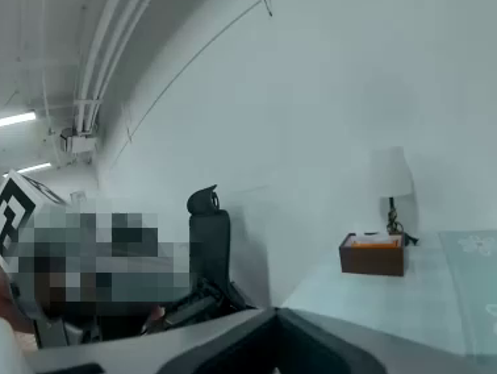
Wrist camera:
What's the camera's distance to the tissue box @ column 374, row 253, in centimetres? 55.6 centimetres
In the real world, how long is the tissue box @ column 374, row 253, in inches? 7.7 inches
